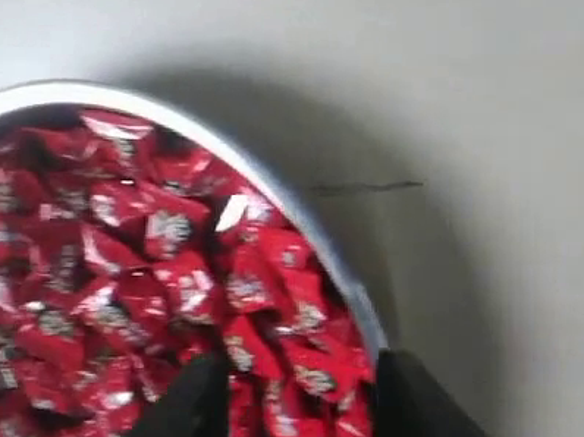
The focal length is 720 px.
Okay, the spot at pixel (x=30, y=176) versus the spot at pixel (x=391, y=431): which one's closer to the camera?
Answer:
the spot at pixel (x=391, y=431)
From this vantage point, how far off is the spot at pixel (x=113, y=336)? I need it in centimeters.
Answer:
30.6 centimetres
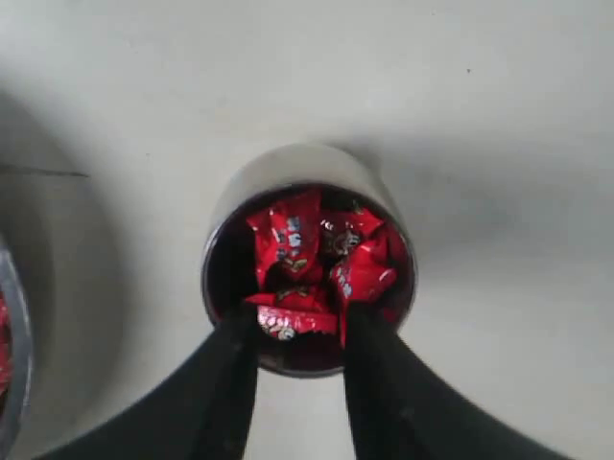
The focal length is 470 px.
Okay, the spot at pixel (x=106, y=394) versus the spot at pixel (x=153, y=87): which one's closer to the camera?
Answer:
the spot at pixel (x=153, y=87)
From this vantage point, how far off is the spot at pixel (x=100, y=259)? I need it in centimeters.
Answer:
22.5 centimetres
